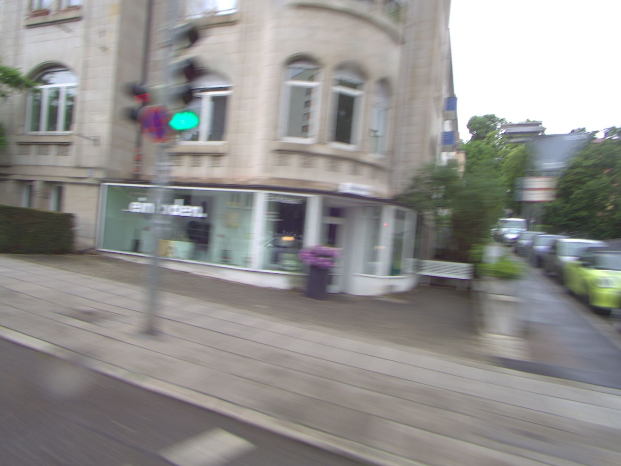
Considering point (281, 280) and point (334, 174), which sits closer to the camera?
point (281, 280)

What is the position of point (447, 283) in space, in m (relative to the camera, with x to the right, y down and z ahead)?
(4.65, 1.66, 13.14)

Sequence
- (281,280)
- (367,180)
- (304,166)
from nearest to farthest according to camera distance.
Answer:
1. (281,280)
2. (304,166)
3. (367,180)

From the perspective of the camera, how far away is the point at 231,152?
1074 centimetres

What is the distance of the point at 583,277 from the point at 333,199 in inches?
257

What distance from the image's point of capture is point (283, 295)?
28.5 ft

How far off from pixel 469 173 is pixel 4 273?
37.7ft

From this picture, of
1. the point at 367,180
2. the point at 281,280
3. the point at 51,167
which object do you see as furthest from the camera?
the point at 51,167

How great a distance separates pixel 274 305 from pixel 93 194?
6848mm

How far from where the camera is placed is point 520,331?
6.74m

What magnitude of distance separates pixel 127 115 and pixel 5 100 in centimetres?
1093

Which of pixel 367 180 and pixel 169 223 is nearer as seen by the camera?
pixel 367 180

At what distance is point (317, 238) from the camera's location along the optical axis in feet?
34.9

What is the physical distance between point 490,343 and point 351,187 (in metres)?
4.51

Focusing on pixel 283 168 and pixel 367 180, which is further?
pixel 367 180

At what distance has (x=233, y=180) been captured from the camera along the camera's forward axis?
35.0ft

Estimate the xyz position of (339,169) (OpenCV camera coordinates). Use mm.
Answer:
(750, -1574, 9959)

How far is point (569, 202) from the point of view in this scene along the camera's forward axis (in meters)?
49.1

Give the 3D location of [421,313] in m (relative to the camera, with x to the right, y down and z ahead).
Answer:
(2.39, 1.68, 8.31)

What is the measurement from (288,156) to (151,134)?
5.70 meters

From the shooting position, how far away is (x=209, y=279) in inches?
370

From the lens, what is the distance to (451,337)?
6520 millimetres

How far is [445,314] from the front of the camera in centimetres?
856
